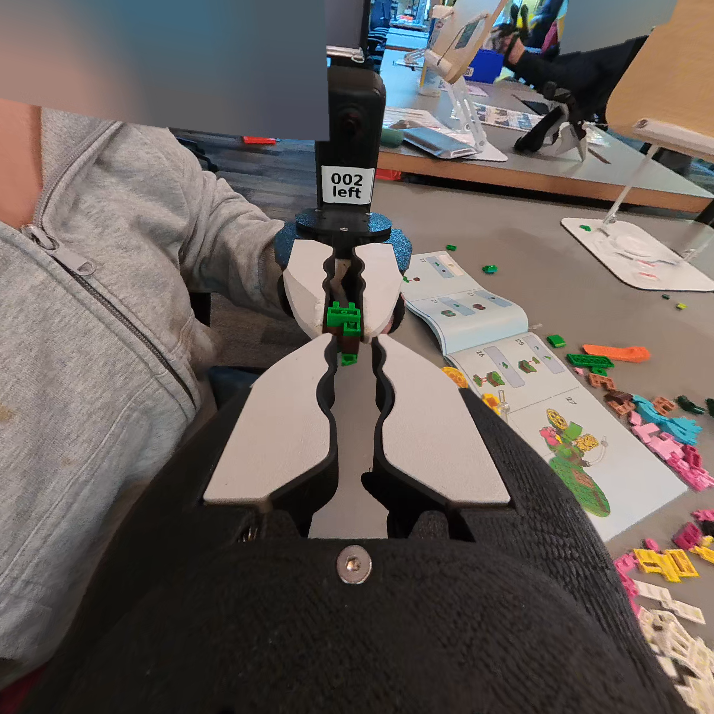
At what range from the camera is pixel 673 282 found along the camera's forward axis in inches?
18.58

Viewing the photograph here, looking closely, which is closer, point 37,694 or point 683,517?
point 37,694

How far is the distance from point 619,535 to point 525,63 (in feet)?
6.714

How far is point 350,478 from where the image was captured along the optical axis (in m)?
0.238

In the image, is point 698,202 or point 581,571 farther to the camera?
point 698,202

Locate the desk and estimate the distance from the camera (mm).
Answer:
(541, 216), 600 mm

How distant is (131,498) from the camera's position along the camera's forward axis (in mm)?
210

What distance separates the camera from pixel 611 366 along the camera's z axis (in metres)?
0.339

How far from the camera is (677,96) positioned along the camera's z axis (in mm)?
422

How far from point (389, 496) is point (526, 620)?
3.5 cm

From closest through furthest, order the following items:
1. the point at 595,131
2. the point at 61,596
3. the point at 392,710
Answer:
1. the point at 392,710
2. the point at 61,596
3. the point at 595,131

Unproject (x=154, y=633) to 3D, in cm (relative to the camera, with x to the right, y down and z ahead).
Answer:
(-2.9, 3.9, 4.3)

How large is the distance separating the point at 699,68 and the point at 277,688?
736mm

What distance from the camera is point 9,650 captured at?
0.139 metres

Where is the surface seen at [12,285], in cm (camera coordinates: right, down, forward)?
(-16.1, -3.3, 14.0)

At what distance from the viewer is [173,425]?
20.7cm

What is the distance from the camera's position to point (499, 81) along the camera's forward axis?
154.1 cm

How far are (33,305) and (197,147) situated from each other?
317.1 centimetres
